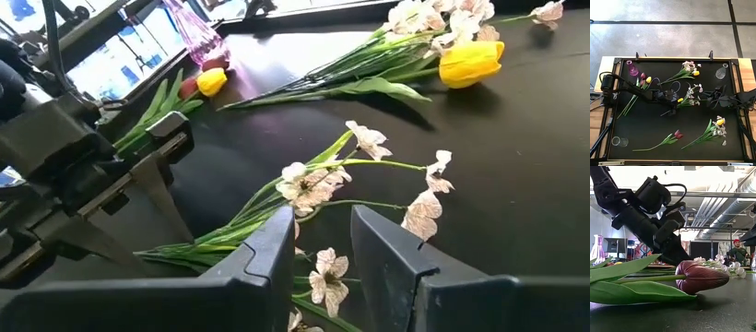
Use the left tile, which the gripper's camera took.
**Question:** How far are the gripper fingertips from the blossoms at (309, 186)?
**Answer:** About 107 mm.

